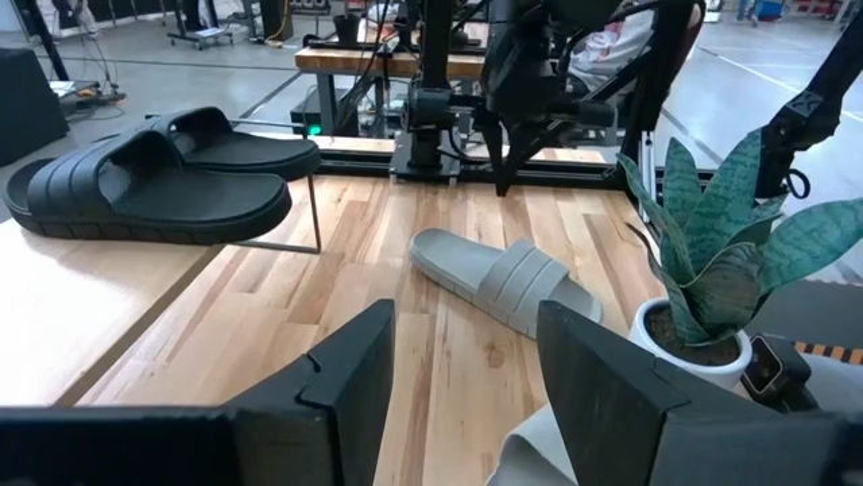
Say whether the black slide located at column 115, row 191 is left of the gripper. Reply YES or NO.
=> YES.
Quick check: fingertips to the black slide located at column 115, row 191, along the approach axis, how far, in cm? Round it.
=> Approx. 27 cm.
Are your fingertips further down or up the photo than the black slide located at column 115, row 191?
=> Down.
